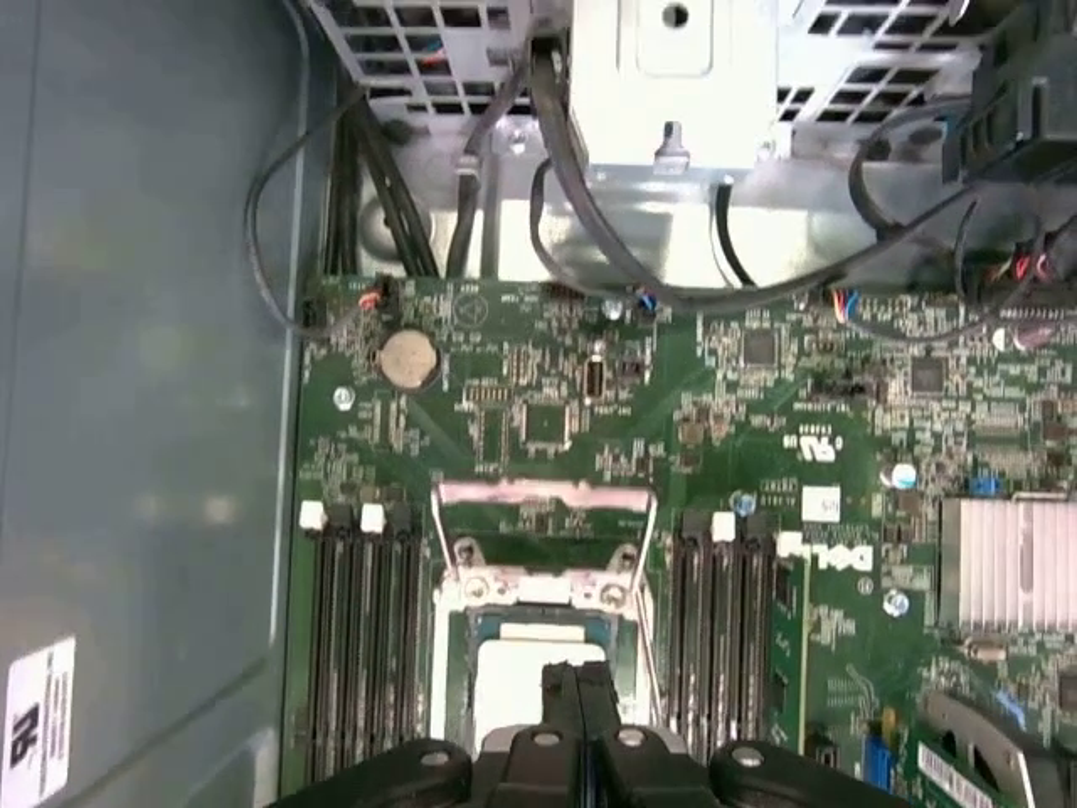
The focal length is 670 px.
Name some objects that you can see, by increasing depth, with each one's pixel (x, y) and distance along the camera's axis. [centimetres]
black cable: [557, 137], 16.7 cm
black cable: [535, 212], 18.6 cm
black cable: [251, 204], 20.0 cm
green motherboard: [764, 522], 21.3 cm
silver heatsink: [1008, 564], 21.7 cm
black cable: [865, 206], 22.0 cm
black cable: [988, 315], 22.1 cm
black RAM slot: [758, 563], 22.4 cm
black RAM slot: [736, 603], 22.4 cm
black cable: [505, 96], 22.5 cm
black RAM slot: [682, 558], 22.7 cm
black RAM slot: [354, 554], 22.9 cm
black RAM slot: [411, 569], 23.0 cm
black RAM slot: [323, 674], 23.1 cm
black RAM slot: [369, 551], 23.1 cm
black RAM slot: [332, 711], 23.1 cm
black RAM slot: [376, 694], 23.1 cm
black cable: [722, 199], 24.1 cm
black cable: [409, 233], 25.2 cm

